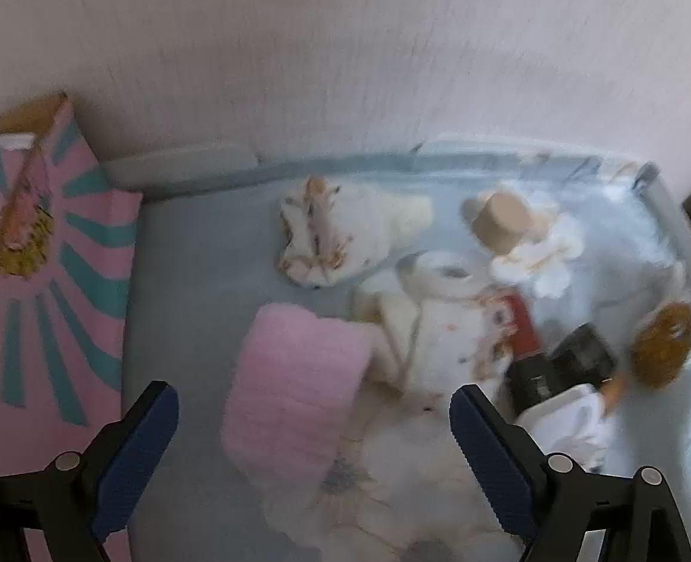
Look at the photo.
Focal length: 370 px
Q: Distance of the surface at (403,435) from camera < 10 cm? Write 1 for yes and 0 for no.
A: 0
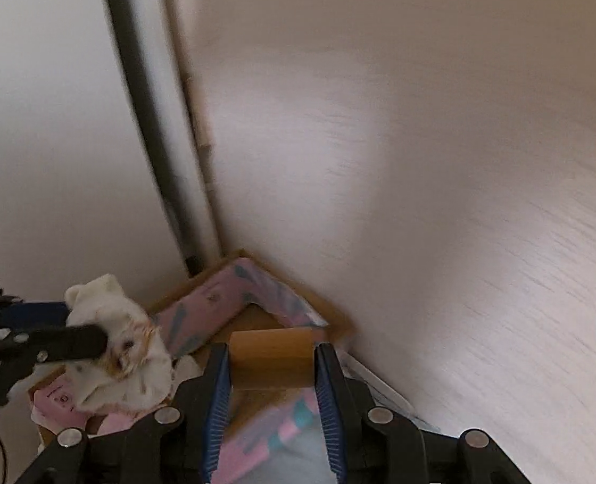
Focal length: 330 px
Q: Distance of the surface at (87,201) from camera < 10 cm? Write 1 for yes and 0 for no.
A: 0
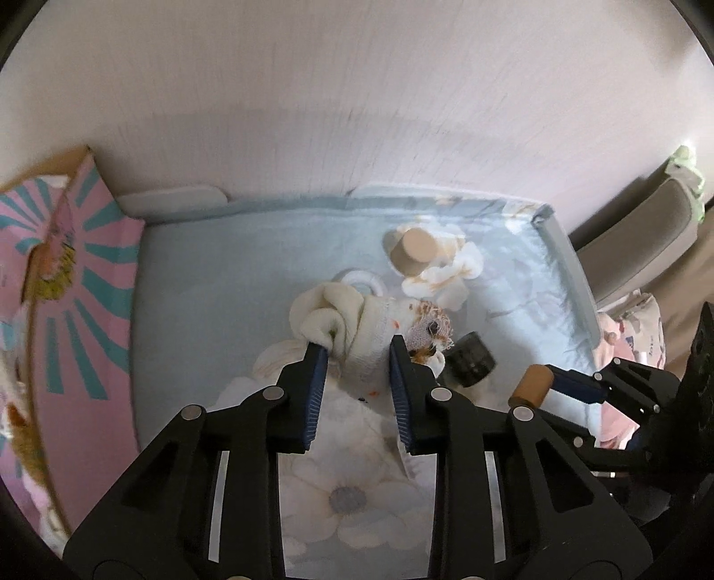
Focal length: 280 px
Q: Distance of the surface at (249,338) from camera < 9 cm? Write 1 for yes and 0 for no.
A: 0
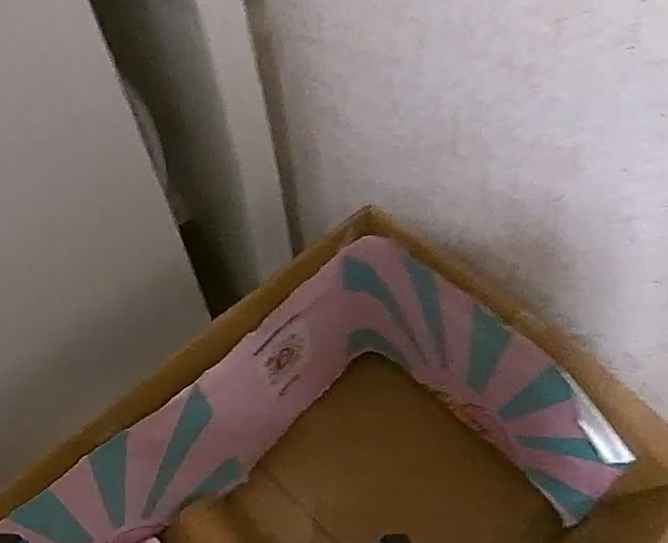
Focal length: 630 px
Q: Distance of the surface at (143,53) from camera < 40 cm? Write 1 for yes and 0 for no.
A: 1
